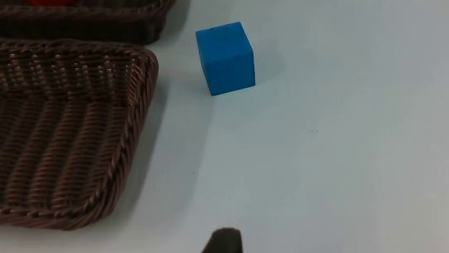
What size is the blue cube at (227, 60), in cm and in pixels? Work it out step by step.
Actual size ≈ 6.6 cm
Edge pixels: (219, 26), (234, 89)
Size in pixels = √((234 - 219)² + (89 - 26)²) = 65 px
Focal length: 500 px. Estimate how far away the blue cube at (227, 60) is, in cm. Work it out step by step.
Distance from the camera = focal length × actual size / size in pixels = 500 × 6.6 / 65 = 50.8 cm
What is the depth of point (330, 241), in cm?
41.4
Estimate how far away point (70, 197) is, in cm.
43.7
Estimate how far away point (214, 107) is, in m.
0.514
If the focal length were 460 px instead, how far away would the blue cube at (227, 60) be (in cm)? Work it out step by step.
Distance from the camera = focal length × actual size / size in pixels = 460 × 6.6 / 65 = 46.7 cm
